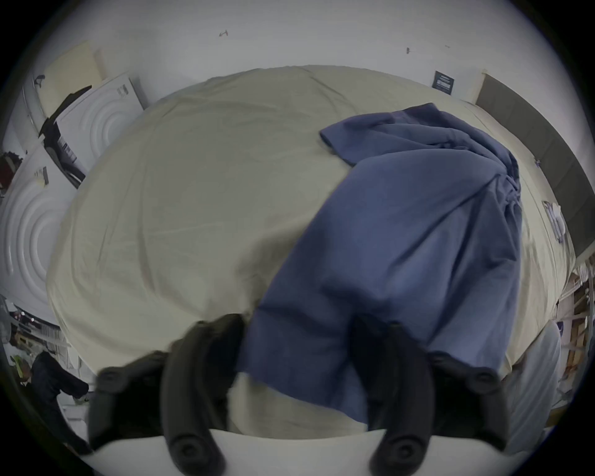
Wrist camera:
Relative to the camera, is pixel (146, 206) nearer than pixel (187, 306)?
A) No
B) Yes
A
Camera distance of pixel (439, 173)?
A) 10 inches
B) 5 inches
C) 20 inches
B
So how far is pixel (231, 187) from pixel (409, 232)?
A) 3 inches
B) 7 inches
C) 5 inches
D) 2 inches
B
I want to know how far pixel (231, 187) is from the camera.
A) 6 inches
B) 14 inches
A
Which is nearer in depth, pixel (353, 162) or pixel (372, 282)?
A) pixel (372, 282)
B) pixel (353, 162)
A
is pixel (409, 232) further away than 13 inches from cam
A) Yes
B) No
B
